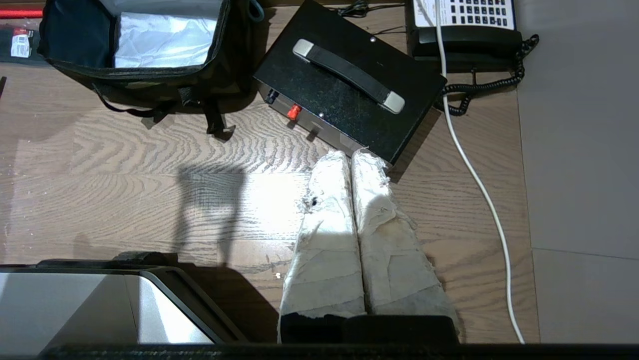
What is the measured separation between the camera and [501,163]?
628 millimetres

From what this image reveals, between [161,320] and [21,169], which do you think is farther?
[21,169]

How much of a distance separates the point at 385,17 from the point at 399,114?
0.991 ft

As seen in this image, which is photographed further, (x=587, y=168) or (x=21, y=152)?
(x=21, y=152)

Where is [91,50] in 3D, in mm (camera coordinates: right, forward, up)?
(-444, 618, 255)

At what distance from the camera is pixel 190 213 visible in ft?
2.094

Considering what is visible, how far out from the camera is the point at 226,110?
66.4cm

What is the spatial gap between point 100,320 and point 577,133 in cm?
69.6

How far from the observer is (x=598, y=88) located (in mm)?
447

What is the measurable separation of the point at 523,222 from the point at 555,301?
14.4cm

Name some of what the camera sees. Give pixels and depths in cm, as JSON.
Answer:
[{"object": "case", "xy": [350, 95], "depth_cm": 50.5}, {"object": "bag", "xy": [150, 82], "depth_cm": 52.3}]

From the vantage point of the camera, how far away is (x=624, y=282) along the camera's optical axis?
41.3 centimetres

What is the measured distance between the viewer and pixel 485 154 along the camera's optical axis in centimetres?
63.1

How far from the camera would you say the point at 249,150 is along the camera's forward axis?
651 mm

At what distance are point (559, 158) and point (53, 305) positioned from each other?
2.442 feet

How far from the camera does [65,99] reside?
0.681 metres

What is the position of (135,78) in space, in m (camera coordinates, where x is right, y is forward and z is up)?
(-0.294, 0.508, 0.164)

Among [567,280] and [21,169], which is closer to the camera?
[567,280]
